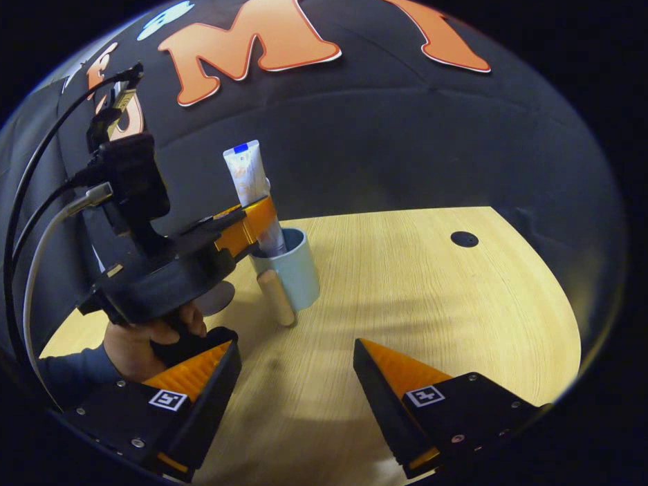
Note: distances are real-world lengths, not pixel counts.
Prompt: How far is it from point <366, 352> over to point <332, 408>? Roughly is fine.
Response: 4 in

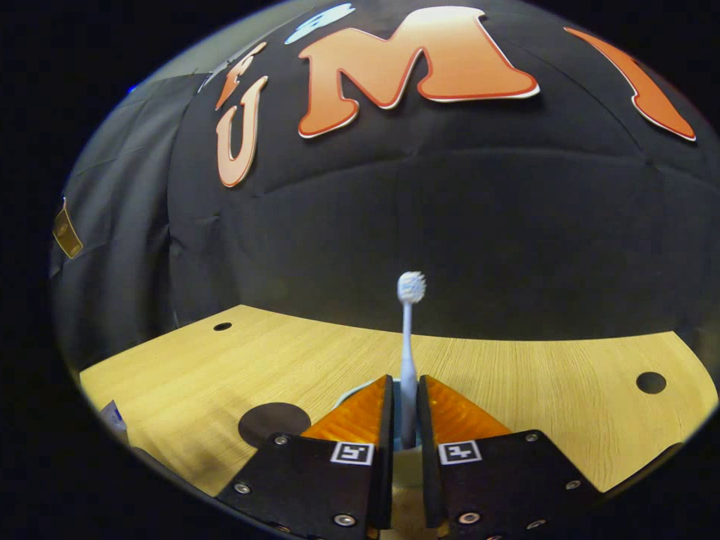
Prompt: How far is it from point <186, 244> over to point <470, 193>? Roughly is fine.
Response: 31 in

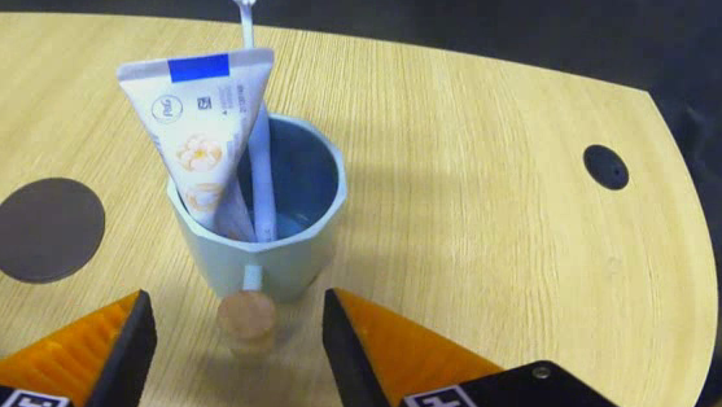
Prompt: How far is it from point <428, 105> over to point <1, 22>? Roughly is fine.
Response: 20 in

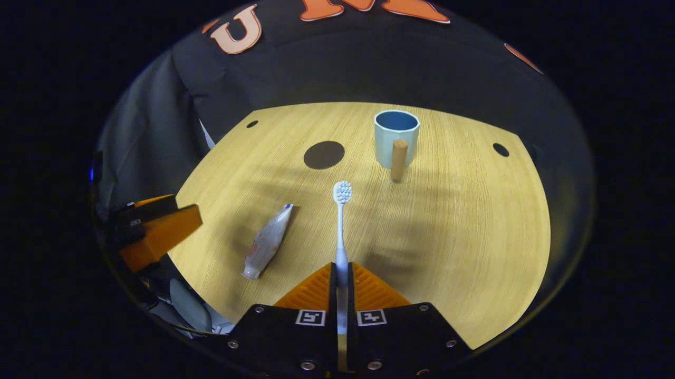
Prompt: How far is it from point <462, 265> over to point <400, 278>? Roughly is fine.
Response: 4 in

